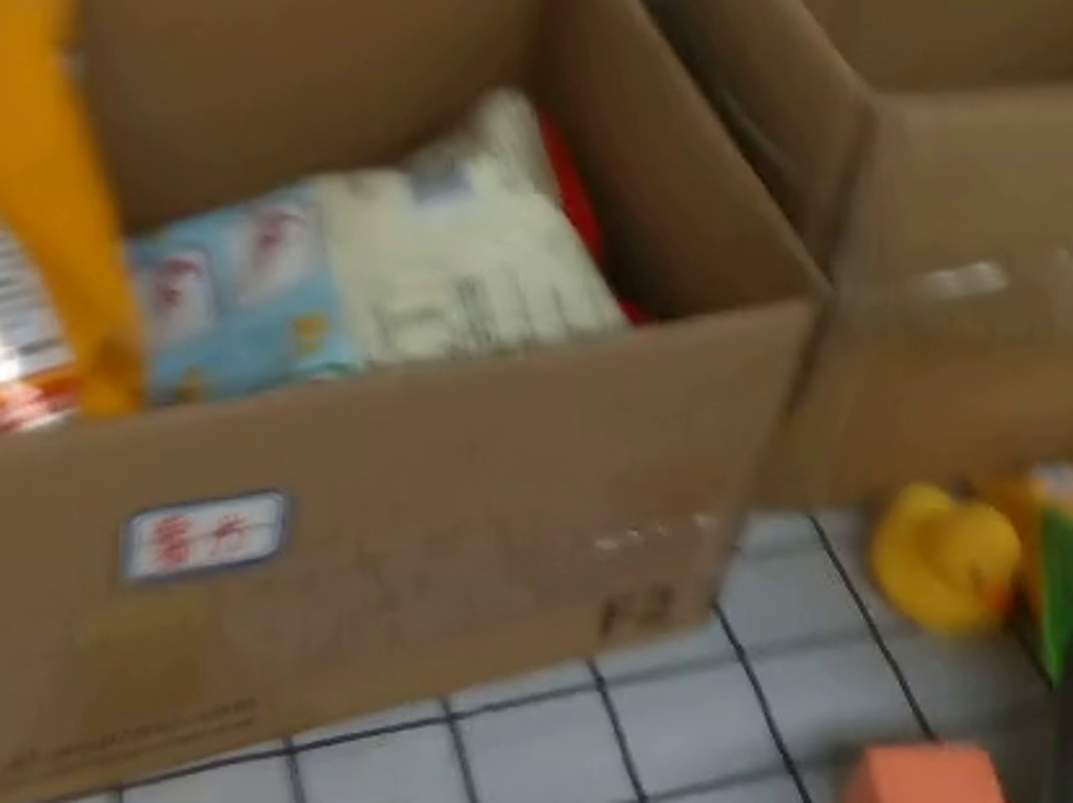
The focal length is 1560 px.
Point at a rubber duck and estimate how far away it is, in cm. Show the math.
Position in the image: (942, 553)
Opposite edges: (875, 538), (1014, 587)
Span in pixels = sqrt((1014 - 875)^2 + (587 - 538)^2) = 147 px
Physical span ≈ 4.7 cm
Distance = focal length * physical span / span in pixels = 1560 * 4.7 / 147 = 49.9 cm
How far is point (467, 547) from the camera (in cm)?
41.5
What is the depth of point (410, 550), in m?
0.406
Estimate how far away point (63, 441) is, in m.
0.337
